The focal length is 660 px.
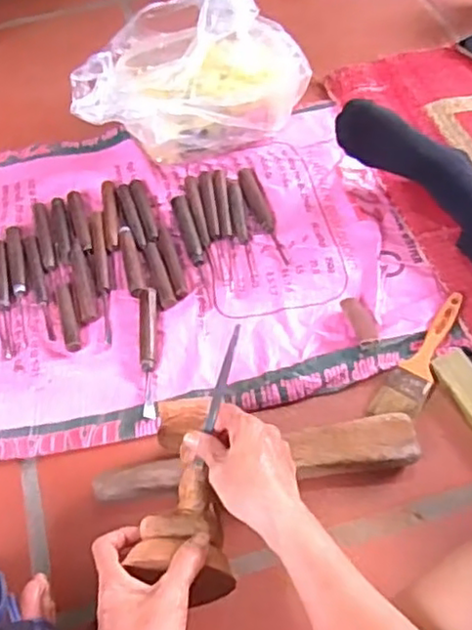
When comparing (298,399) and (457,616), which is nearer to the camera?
(457,616)

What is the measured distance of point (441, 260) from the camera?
841 millimetres

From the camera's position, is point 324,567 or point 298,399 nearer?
point 324,567

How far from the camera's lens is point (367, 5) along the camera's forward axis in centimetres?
117.7

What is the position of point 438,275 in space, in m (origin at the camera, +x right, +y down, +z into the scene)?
(0.250, -0.049, 0.828)

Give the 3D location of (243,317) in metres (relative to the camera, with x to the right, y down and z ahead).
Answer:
(0.009, 0.003, 0.807)

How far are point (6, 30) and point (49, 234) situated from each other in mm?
526

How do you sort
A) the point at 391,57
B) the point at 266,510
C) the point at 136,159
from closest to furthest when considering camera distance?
the point at 266,510
the point at 136,159
the point at 391,57

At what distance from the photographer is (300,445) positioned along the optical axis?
0.687m

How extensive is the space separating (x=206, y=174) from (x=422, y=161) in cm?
29.6

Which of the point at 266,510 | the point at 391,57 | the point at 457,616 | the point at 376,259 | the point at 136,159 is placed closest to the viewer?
the point at 457,616

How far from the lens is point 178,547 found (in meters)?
0.555

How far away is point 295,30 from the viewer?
1.148 meters

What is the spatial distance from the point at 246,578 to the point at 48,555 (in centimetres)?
19.8

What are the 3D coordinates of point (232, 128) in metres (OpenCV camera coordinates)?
(-0.006, -0.264, 0.918)

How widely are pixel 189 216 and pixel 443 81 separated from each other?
18.41 inches

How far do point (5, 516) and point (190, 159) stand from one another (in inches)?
21.41

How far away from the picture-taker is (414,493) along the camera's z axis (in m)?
0.699

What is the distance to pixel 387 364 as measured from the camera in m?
0.753

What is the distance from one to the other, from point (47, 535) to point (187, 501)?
170 millimetres

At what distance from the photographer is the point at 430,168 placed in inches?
32.33

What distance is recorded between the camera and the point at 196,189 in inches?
36.04
